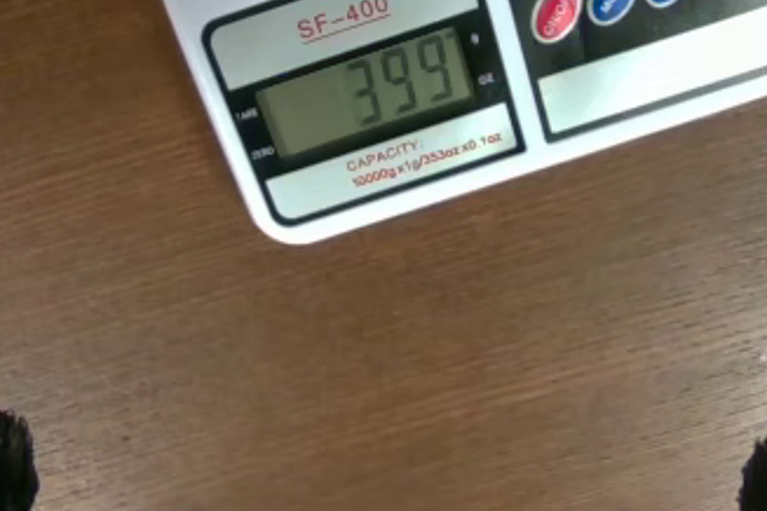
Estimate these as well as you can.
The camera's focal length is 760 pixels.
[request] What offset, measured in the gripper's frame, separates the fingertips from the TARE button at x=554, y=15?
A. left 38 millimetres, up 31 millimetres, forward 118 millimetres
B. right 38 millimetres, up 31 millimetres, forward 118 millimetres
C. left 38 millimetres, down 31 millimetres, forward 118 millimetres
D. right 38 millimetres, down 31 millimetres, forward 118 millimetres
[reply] B.
